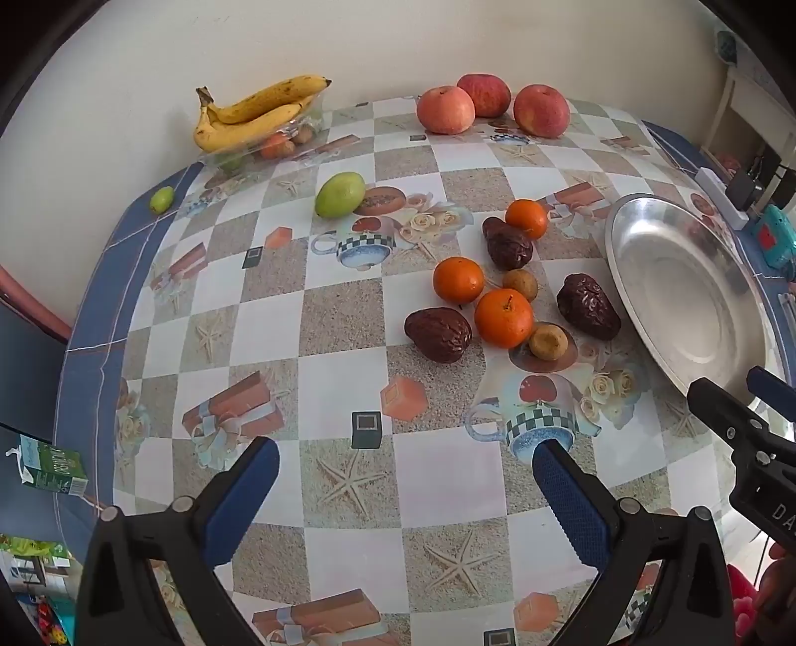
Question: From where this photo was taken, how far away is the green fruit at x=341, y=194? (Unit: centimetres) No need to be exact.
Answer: The green fruit at x=341, y=194 lies at roughly 25 centimetres from the camera.

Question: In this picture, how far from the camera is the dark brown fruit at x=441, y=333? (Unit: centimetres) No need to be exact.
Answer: The z-distance from the camera to the dark brown fruit at x=441, y=333 is 19 centimetres.

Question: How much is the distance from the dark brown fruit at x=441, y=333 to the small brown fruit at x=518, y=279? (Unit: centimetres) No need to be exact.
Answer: The estimated distance from the small brown fruit at x=518, y=279 to the dark brown fruit at x=441, y=333 is 7 centimetres.

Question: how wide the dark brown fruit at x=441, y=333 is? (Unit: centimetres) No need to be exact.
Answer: In reality, the dark brown fruit at x=441, y=333 is 4 centimetres wide.

